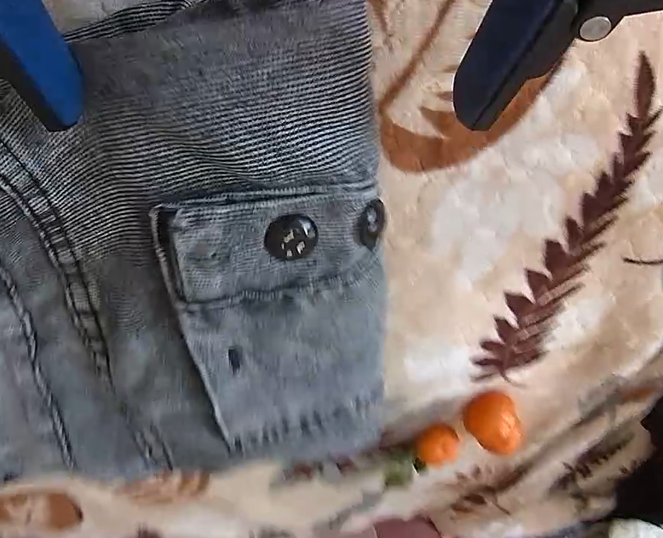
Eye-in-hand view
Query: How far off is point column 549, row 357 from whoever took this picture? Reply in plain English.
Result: The image puts point column 549, row 357 at a depth of 31.2 cm.
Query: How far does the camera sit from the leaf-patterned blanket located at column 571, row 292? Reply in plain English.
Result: The leaf-patterned blanket located at column 571, row 292 has a depth from the camera of 27.1 cm.
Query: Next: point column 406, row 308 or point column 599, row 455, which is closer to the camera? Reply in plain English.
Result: Between point column 406, row 308 and point column 599, row 455, the one that comes first in depth is point column 406, row 308.
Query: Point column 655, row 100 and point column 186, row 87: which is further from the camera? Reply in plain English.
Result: Depth comparison of point column 655, row 100 and point column 186, row 87: the farther is point column 655, row 100.
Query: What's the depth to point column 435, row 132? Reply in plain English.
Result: From the lens, point column 435, row 132 is about 18.1 cm away.
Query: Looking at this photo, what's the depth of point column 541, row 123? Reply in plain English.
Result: Seen from the camera, point column 541, row 123 lies at a depth of 18.8 cm.
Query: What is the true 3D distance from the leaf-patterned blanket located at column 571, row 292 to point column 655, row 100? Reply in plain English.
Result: The segment joining the leaf-patterned blanket located at column 571, row 292 and point column 655, row 100 has a length of 13.1 cm.
